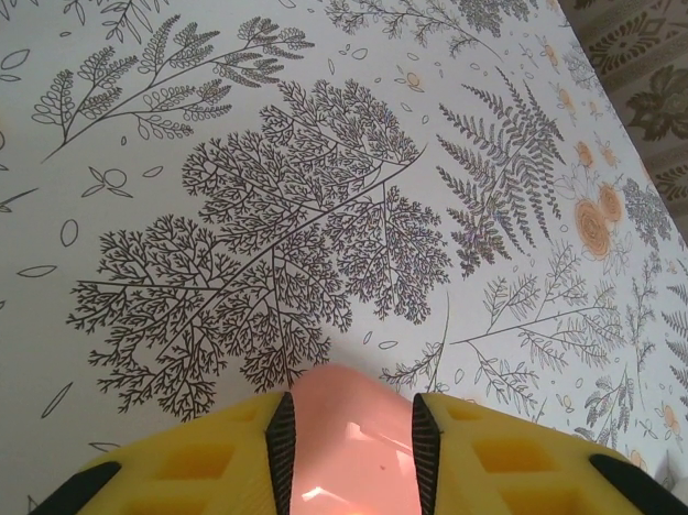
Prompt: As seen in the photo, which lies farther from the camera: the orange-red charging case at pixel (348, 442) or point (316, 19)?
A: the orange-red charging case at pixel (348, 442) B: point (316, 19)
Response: B

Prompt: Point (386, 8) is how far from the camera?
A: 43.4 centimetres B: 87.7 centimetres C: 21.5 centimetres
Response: C

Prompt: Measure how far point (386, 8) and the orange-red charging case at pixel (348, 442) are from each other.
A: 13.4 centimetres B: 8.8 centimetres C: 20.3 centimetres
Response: C

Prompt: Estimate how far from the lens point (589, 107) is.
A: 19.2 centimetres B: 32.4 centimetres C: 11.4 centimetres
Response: B

